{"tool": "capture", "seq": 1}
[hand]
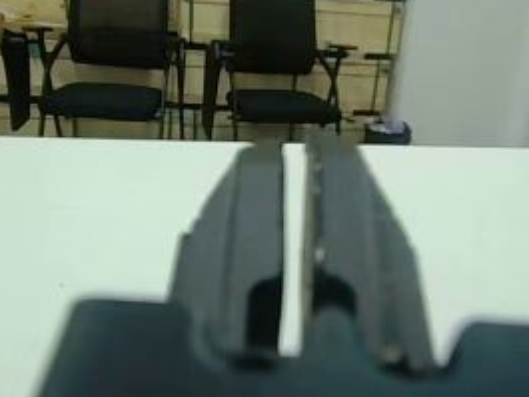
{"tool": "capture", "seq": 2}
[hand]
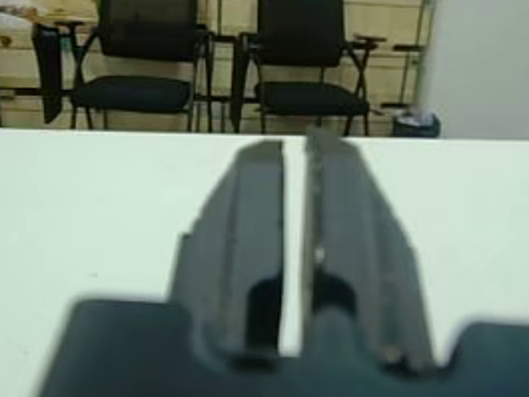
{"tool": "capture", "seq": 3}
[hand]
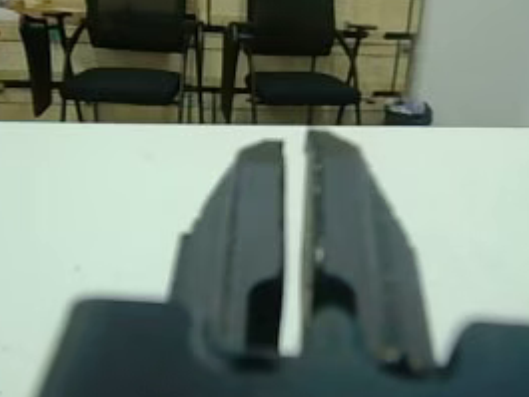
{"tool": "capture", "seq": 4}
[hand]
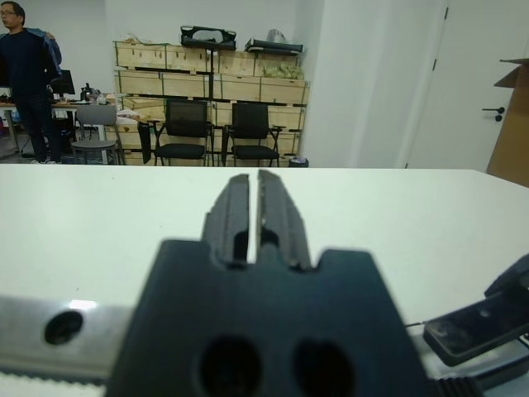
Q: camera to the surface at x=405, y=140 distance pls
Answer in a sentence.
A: It's 2.79 m away.
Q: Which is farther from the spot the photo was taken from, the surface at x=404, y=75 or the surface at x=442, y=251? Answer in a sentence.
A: The surface at x=404, y=75 is further.
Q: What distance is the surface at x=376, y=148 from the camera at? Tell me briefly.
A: 2.83 m or so.
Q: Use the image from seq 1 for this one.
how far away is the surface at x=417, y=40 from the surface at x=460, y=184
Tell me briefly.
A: Approximately 2.34 m.
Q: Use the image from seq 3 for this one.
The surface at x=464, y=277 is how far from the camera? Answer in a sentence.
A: The surface at x=464, y=277 sits about 0.36 m away.
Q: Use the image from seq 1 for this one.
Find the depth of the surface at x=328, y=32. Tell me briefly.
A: 2.77 m, roughly.
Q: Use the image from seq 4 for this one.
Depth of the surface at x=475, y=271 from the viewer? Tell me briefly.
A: Looks like 0.29 m.
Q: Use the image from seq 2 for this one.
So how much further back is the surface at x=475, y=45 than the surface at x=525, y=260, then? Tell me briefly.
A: Estimated 2.29 m.
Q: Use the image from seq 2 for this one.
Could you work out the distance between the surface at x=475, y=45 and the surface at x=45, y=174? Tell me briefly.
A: 2.57 m
